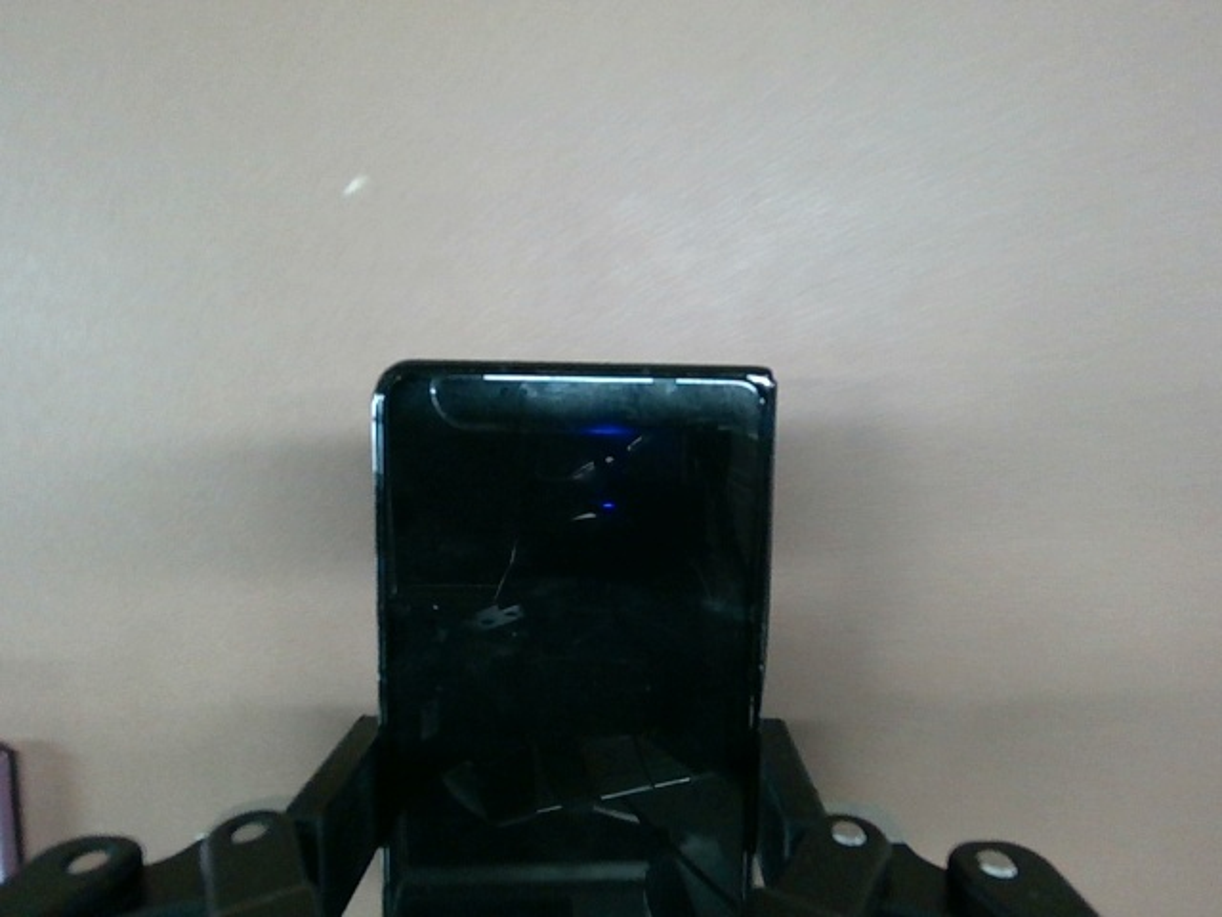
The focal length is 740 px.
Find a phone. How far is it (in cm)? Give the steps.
Pixel: (575, 514)
Edge pixels: (380, 639), (764, 639)
Apparent span = 764 - 380 = 384 px
Real span ≈ 6.9 cm
Distance = focal length · real span / apparent span = 740 · 6.9 / 384 = 13.3 cm
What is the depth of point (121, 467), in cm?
16.4
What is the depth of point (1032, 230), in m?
0.15
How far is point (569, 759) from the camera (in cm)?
13.4
